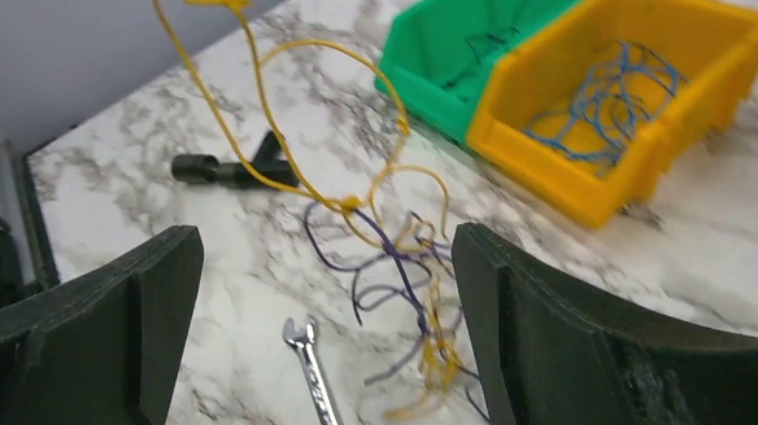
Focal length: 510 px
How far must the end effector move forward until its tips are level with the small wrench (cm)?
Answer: 5.5 cm ahead.
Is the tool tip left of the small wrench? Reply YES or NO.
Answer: NO
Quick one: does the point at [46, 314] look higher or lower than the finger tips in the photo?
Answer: The point at [46, 314] is lower in the photo.
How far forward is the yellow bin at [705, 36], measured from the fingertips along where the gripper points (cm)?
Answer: 22.3 cm from the fingertips.
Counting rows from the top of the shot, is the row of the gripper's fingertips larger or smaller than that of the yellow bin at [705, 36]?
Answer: The row number is larger for the gripper's fingertips.
